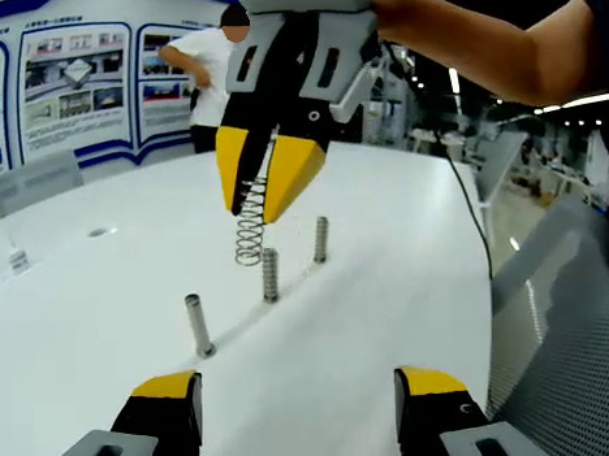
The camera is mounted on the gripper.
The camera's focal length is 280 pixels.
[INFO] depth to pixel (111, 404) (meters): 0.136
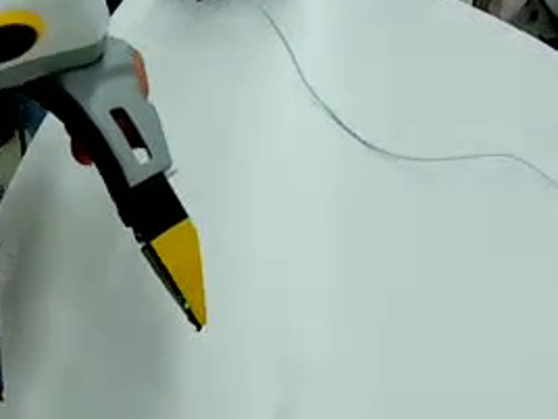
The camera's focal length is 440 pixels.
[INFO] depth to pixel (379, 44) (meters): 0.474
